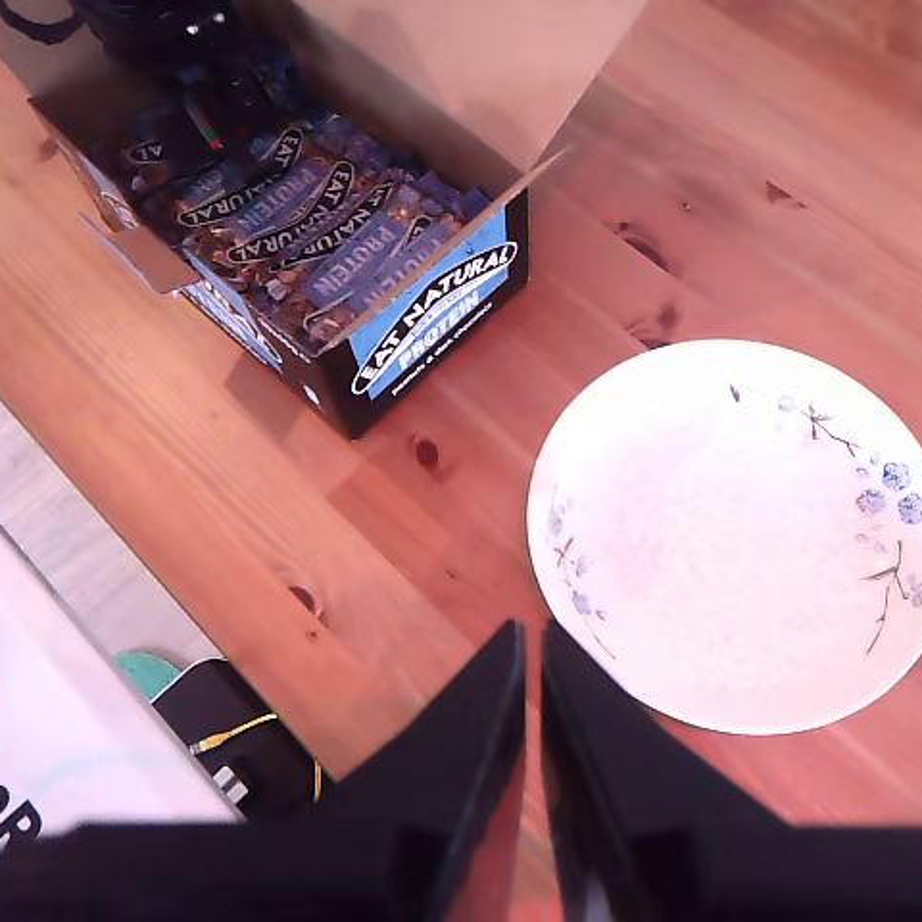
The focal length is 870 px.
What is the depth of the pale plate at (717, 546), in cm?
39.6
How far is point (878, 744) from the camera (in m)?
0.396
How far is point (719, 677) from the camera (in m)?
0.399
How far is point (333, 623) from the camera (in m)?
0.425
